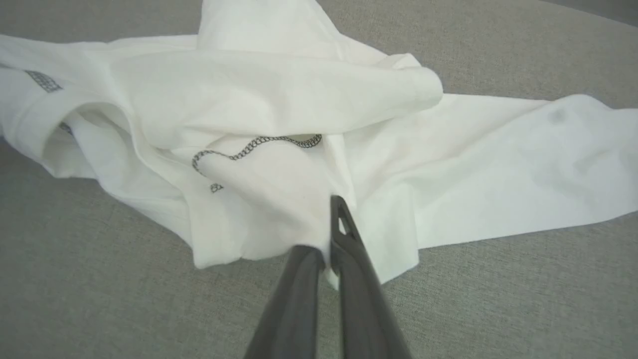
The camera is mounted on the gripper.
Measured in 3D, the distance from the point at column 556, row 69 to the white T-shirt at column 279, row 89 is two hundred forty-five millimetres.
The white T-shirt at column 279, row 89 has a depth from the camera of one hundred thirty-three millimetres.
Between the point at column 541, row 257 and the point at column 274, row 125, the object deeper in the scene is the point at column 541, row 257.
The z-distance from the camera to the point at column 589, row 133 is one hundred seventy-three millimetres.
